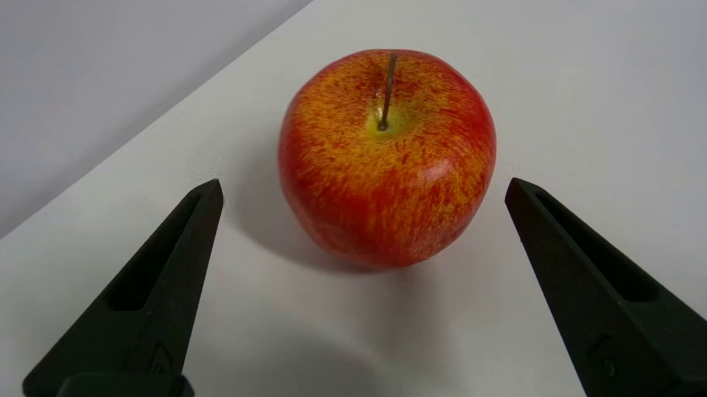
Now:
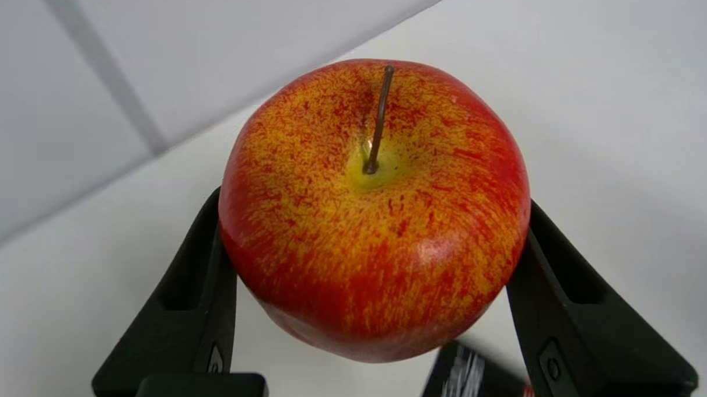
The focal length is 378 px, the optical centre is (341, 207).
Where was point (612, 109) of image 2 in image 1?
[558, 127]
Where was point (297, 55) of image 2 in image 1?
[54, 142]
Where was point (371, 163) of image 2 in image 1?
moved
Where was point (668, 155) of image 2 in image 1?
[658, 185]
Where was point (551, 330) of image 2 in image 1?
on the gripper
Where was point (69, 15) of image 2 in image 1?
out of view
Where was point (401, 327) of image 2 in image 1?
on the gripper
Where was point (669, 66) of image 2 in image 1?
[602, 52]
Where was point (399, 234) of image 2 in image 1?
moved
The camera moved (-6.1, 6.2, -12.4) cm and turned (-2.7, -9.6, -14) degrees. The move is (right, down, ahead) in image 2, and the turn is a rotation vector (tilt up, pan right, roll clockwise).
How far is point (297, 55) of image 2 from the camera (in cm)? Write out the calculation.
Same point in image 1: (54, 142)
Lens distortion: small
Corrected for the turn = (54, 142) rotated by (2.7, 9.6, 14) degrees = (163, 76)
Shift in x = 163 − 297 = -134 px
Pixels from centre = 163 − 341 = -178 px
Depth = (focal length × move right − pixels from centre × move ahead) ÷ shift = (378 × (-6.1) − (-178) × (-12.4)) ÷ (-134) = (-2305.8 − 2207.2) ÷ (-134) = -4513 ÷ (-134) = 33.7 cm
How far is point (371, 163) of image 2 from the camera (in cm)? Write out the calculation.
Same point in image 1: it moved, so can't triangulate
Depth ≈ 8.0 cm
